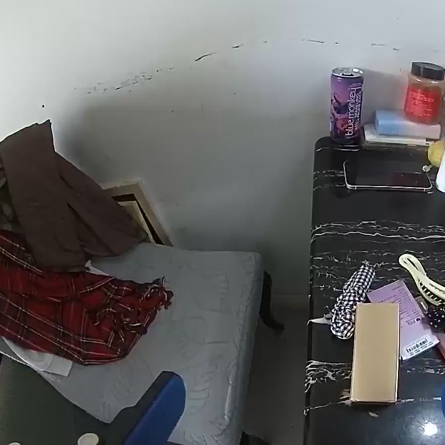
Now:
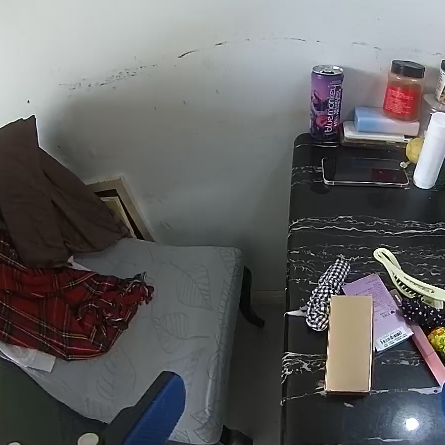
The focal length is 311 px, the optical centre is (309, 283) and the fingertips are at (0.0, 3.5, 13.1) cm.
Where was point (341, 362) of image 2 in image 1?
[366, 371]
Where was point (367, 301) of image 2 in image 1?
[394, 309]
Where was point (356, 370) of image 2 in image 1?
[382, 380]
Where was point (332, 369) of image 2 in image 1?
[358, 378]
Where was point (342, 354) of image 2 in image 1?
[367, 363]
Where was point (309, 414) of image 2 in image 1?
[332, 424]
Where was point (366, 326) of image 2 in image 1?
[392, 334]
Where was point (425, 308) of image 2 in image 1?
out of view
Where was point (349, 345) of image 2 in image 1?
[375, 353]
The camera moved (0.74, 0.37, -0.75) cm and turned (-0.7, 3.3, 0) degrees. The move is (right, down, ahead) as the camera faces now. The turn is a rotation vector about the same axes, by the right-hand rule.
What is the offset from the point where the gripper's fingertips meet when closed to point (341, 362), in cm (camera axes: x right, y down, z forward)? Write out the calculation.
Match in image 1: (366, 371)
Lens distortion: small
With the camera's turn undone = (366, 371) rotated by (0.7, -3.3, 0) degrees = (348, 366)
Shift in x = 348 - 341 = 7 px, too small to triangulate
Depth: about 29.3 cm
Right of the camera: about 3.0 cm
Down from the camera: about 7.6 cm
Offset = (right, down, depth) - fingertips = (3.0, 7.6, 29.3) - (0.0, 3.5, 13.1) = (3.0, 4.1, 16.2) cm
Would closing now pinch that exact spot? no
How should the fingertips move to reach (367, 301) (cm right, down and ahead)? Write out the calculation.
Match in image 1: (394, 309)
Lens distortion: small
With the camera's turn undone = (394, 309) rotated by (0.7, -3.3, 0) degrees = (375, 305)
Shift in x = 375 - 367 = 8 px, too small to triangulate
Depth: about 31.4 cm
Right of the camera = (x - centre x) * depth / focal length = (367 - 309) * 31.4 / 311 = 5.9 cm
Down from the camera = (y - centre y) * depth / focal length = (301 - 283) * 31.4 / 311 = 1.8 cm
Offset = (right, down, depth) - fingertips = (5.9, 1.8, 31.4) - (0.0, 3.5, 13.1) = (5.9, -1.7, 18.3) cm
Would closing now pinch that exact spot? no
